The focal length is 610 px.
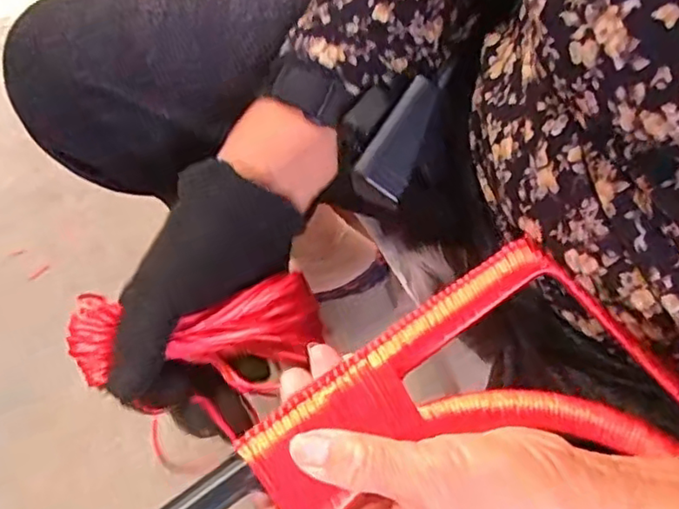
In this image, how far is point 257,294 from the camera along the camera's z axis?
324 millimetres

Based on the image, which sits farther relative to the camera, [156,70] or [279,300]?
[156,70]

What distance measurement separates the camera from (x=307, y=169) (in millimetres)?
348

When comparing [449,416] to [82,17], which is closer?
[449,416]

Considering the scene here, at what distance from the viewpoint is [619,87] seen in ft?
0.700

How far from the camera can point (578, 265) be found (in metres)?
0.293

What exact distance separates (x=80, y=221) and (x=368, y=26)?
2.315 feet

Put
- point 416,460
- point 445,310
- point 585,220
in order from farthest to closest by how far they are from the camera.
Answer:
point 445,310 > point 585,220 > point 416,460

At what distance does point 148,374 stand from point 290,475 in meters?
0.087

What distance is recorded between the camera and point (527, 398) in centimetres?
29.3

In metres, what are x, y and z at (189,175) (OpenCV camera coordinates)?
(-0.079, -0.042, 0.323)

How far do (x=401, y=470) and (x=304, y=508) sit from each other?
0.049 meters

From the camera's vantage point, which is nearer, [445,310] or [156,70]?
[445,310]

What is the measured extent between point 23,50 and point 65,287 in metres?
0.526

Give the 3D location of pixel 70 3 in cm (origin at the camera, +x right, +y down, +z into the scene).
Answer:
(-18.4, -17.2, 41.5)

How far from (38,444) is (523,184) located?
2.434 feet

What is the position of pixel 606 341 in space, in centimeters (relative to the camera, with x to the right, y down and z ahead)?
(14.2, 4.6, 32.1)

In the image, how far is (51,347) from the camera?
828mm

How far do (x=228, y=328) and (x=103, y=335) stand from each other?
61 mm

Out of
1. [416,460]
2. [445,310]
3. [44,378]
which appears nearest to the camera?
[416,460]

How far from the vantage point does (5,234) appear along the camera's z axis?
90.0 centimetres

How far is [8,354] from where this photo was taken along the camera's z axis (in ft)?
2.676

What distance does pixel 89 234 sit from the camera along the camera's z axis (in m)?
0.902
